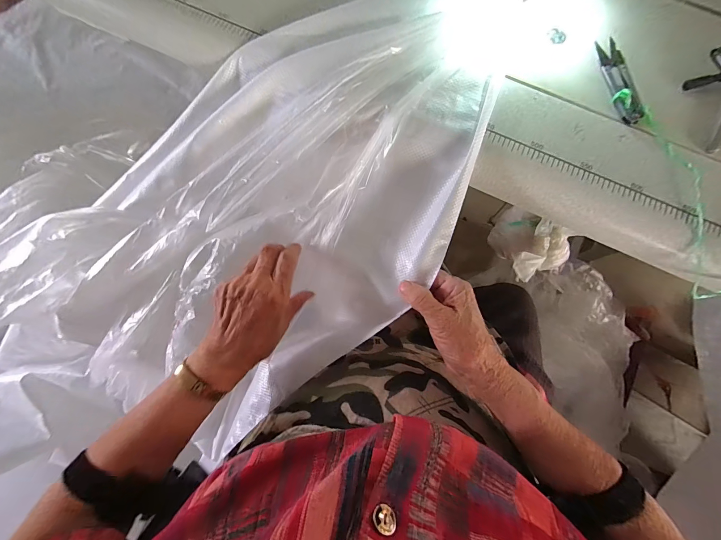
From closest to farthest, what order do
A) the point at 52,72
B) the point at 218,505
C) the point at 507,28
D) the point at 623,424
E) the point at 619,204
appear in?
1. the point at 218,505
2. the point at 619,204
3. the point at 507,28
4. the point at 52,72
5. the point at 623,424

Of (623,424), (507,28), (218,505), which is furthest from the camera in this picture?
(623,424)

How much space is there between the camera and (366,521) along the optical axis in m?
0.18

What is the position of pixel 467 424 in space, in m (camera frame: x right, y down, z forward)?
(0.100, 0.146, 0.294)

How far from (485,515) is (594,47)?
0.44 metres

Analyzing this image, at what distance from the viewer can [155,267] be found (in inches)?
14.15

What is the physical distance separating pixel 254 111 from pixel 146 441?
328 mm

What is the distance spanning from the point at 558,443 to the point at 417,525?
0.15m

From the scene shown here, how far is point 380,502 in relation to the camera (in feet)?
0.61

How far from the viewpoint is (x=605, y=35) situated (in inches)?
12.90

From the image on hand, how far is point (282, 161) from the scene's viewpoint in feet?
1.07

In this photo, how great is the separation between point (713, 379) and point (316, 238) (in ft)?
2.35

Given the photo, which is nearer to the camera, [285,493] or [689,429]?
[285,493]

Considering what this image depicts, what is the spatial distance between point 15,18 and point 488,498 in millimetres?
1150

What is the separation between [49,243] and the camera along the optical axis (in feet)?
1.19

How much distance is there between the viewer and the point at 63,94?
1.975 feet

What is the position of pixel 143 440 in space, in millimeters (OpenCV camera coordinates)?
(-186, 146, 268)

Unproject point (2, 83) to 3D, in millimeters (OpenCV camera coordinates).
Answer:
(-700, -365, 612)

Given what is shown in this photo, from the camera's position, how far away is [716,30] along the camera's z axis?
0.33 metres

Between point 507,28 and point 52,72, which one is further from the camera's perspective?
point 52,72

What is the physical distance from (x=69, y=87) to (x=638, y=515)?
1.01m

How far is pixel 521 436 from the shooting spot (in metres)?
0.28
